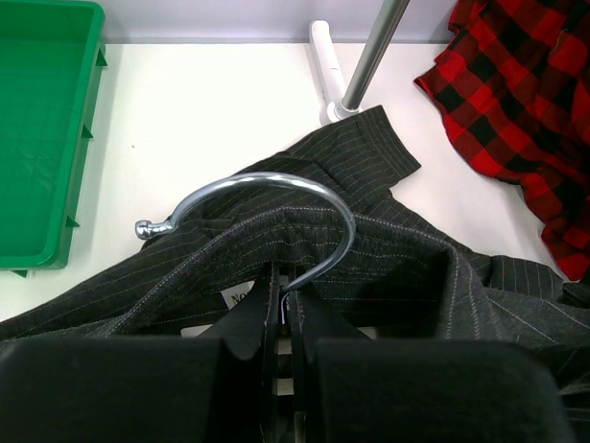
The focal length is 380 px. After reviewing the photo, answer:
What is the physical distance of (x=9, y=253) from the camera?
16.21 inches

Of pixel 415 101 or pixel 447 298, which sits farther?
pixel 415 101

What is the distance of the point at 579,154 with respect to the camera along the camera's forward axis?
520 mm

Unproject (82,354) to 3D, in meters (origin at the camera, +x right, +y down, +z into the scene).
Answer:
(-0.019, 0.012, 0.033)

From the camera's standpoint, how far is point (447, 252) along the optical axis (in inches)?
5.08

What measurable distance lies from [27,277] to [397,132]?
0.51 m

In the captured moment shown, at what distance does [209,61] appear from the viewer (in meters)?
0.57

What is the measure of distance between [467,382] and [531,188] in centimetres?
57.7

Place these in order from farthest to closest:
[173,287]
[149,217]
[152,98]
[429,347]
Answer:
[152,98] → [149,217] → [173,287] → [429,347]

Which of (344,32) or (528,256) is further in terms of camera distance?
(344,32)

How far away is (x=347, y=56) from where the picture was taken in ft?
2.01

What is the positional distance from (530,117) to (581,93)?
0.09 meters

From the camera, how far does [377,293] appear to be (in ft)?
0.46

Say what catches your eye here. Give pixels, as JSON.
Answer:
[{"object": "hanger", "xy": [272, 178]}]

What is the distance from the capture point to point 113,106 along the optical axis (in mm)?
511

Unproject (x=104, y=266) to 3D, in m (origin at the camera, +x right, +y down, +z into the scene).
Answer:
(-0.218, 0.051, 0.421)

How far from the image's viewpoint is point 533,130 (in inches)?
22.65

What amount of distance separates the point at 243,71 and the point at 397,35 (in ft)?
0.93
